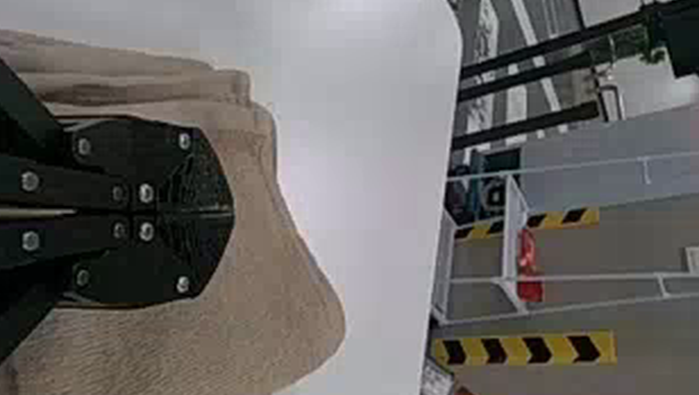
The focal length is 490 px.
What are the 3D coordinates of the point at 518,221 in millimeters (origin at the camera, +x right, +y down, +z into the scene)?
(739, 104, 2088)

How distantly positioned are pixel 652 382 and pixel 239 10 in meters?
2.25

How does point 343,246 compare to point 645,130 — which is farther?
point 645,130

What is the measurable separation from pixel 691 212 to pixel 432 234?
74.81 inches

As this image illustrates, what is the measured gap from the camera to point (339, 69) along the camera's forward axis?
0.47 metres

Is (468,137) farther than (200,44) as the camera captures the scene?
Yes

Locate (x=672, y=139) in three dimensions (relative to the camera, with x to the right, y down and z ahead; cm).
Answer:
(154.8, -27.9, 221.4)

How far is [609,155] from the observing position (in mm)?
2365

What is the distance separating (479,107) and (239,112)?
3.07m

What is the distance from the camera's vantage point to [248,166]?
307 mm

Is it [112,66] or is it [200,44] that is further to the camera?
[200,44]

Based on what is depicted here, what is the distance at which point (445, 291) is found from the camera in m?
2.27

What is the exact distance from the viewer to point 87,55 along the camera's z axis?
245 mm

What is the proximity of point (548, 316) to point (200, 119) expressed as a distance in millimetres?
2015

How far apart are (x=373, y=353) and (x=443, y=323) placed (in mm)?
1873

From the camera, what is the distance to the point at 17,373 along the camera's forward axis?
0.20 meters

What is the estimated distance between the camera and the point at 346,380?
1.308 feet

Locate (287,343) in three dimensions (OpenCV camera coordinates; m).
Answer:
(-0.037, 0.089, 0.302)

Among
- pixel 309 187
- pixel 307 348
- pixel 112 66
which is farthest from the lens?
pixel 309 187

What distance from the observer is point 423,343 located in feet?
1.65

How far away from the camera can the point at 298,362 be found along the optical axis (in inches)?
12.06

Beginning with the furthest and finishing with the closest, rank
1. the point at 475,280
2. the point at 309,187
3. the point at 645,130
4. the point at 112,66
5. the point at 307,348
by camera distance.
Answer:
the point at 645,130 → the point at 475,280 → the point at 309,187 → the point at 307,348 → the point at 112,66

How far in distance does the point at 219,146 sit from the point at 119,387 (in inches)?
5.33
